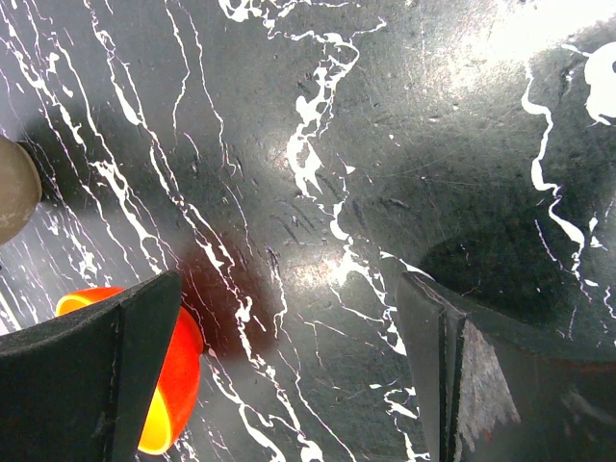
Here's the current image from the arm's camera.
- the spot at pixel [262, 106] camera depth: 0.167 meters
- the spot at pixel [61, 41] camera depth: 0.233 meters
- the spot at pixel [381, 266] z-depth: 0.161 meters
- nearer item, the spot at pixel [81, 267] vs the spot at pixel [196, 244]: The spot at pixel [196, 244]
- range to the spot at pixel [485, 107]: 0.120 meters
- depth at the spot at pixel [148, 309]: 0.124 meters
